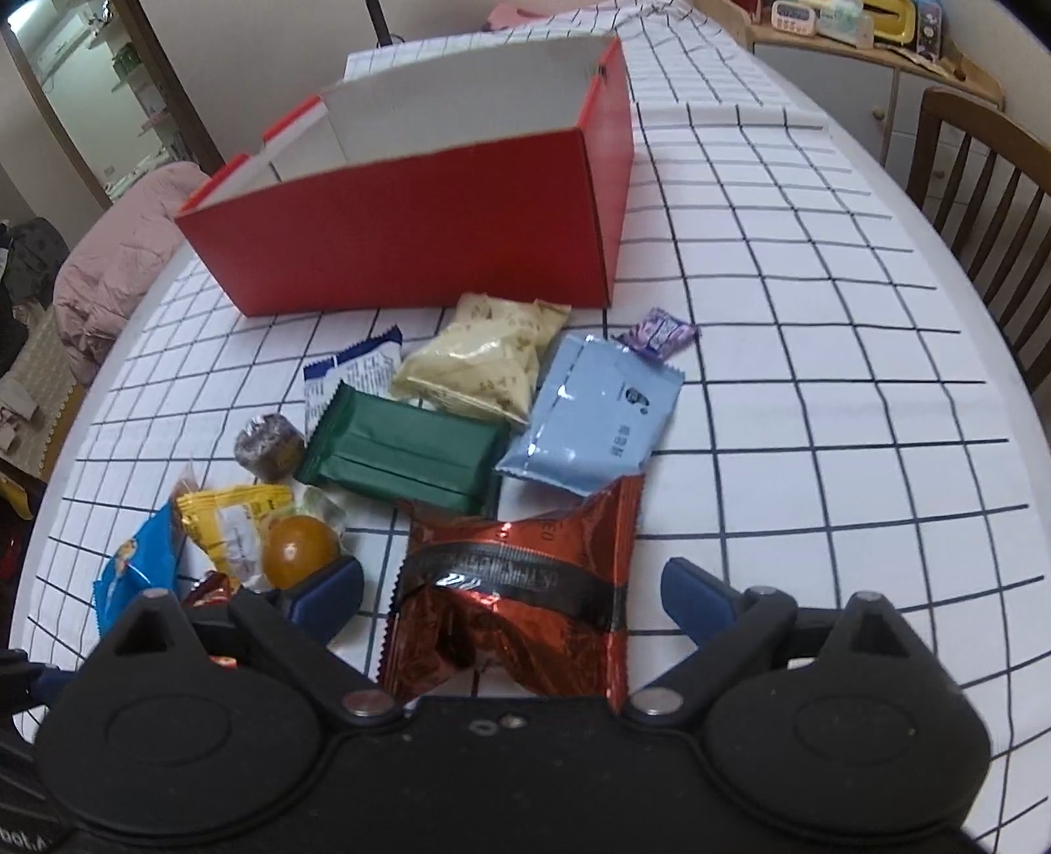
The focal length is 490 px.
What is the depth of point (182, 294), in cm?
40.9
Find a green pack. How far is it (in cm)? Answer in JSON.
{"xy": [385, 449], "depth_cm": 21.3}
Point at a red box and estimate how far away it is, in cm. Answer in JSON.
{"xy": [428, 182], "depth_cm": 20.1}
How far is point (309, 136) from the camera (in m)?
0.354
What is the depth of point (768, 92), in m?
0.403
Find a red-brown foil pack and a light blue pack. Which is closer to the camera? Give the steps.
Red-brown foil pack: at (531, 597), depth ≈ 13.1 cm
Light blue pack: at (603, 404), depth ≈ 20.6 cm
Comparison: 13.1 < 20.6
Answer: red-brown foil pack
